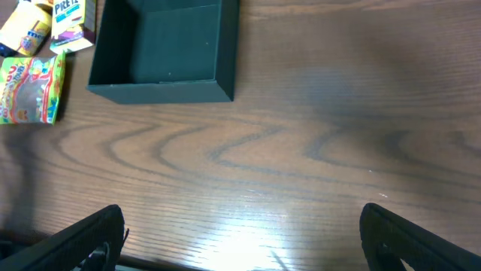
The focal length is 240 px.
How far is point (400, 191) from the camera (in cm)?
29.6
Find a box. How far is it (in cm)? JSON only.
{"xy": [72, 11], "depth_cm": 45.0}
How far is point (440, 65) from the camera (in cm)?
31.6
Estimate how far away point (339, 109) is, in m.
0.333
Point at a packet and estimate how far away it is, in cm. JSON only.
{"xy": [31, 74], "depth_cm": 46.2}
